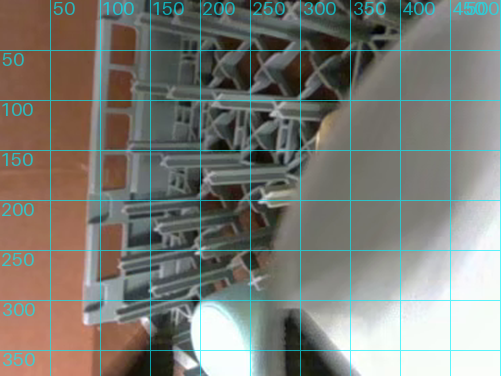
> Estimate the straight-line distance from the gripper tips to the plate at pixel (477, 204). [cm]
9.7 centimeters.
